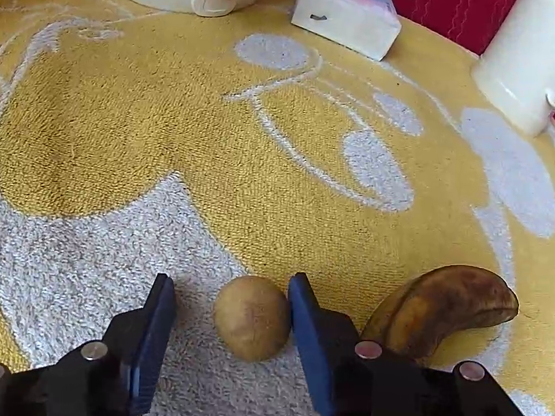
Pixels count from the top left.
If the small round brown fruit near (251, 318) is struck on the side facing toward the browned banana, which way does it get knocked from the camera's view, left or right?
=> left
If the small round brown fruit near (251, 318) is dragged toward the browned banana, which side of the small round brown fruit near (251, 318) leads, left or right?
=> right
